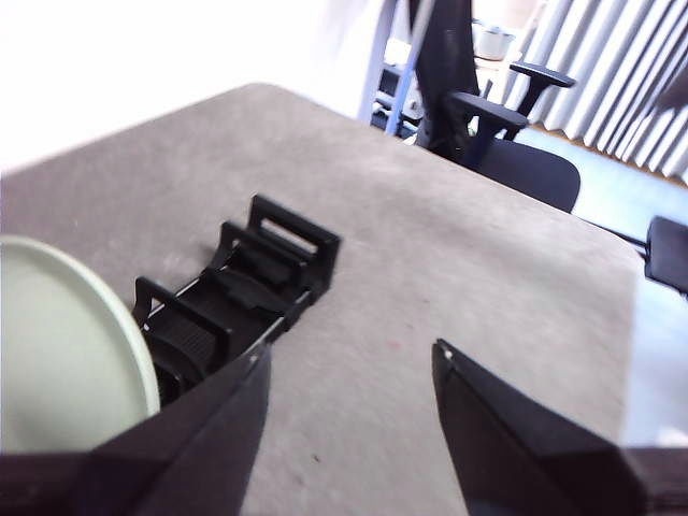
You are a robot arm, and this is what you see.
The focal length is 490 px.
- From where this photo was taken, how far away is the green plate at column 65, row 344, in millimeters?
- 315 mm
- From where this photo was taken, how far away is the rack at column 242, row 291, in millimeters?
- 525 mm
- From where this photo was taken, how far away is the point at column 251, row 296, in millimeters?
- 522 mm
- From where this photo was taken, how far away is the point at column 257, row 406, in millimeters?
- 120 mm
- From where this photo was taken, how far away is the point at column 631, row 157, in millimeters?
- 3051 mm
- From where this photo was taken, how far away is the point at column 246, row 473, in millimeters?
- 117 mm
